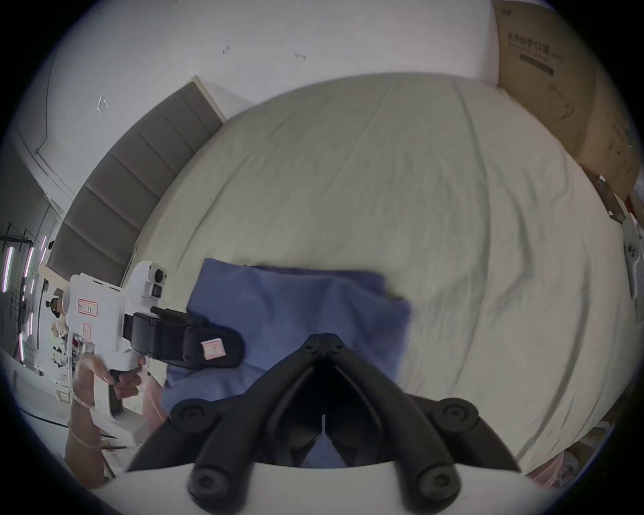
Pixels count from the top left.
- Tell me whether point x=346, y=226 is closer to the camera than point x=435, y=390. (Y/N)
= N
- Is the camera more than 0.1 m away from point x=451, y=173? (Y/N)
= Y
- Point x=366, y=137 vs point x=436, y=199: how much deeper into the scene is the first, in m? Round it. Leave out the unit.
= 0.10
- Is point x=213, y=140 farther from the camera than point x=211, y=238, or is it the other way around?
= point x=213, y=140
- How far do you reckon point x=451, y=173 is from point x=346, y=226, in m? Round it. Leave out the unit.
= 0.17
